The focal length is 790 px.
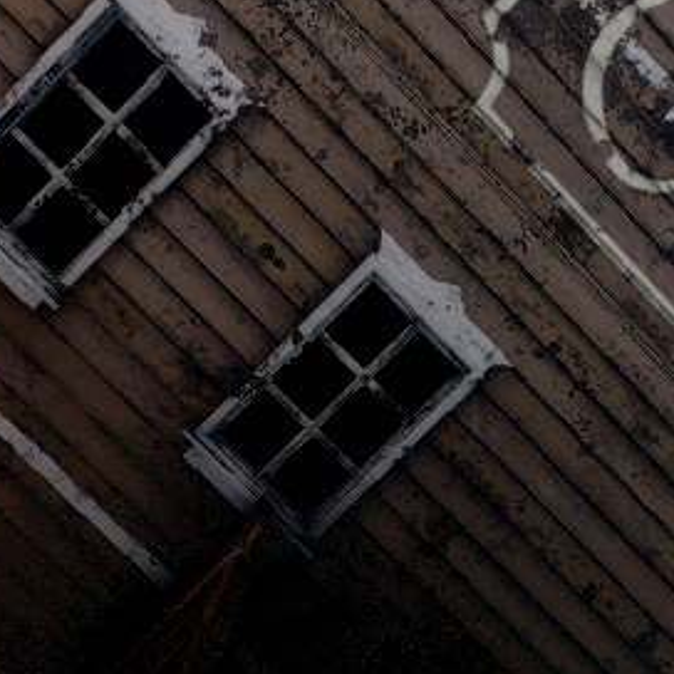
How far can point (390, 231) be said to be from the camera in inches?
178

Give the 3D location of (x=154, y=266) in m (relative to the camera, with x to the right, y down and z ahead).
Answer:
(-1.02, -0.38, 4.56)

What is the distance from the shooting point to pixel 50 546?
461 centimetres

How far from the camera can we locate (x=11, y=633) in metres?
4.65

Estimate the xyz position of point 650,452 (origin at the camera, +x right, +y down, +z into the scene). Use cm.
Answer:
(185, 69, 455)

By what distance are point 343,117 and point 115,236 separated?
1.43 m

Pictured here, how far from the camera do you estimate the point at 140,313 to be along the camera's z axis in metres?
4.58

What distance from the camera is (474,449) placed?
15.0 ft

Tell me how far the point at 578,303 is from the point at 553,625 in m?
1.93

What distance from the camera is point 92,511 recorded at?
460 cm

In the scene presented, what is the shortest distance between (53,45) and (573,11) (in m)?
2.84

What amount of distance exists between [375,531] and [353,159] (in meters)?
2.14

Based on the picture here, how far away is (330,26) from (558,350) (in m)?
2.20

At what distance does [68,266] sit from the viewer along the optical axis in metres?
4.61

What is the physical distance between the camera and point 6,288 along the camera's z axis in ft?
15.1

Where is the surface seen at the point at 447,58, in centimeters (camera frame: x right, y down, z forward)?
(62, -151, 451)

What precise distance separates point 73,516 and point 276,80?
8.99 ft

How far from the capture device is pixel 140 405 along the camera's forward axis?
4580 millimetres
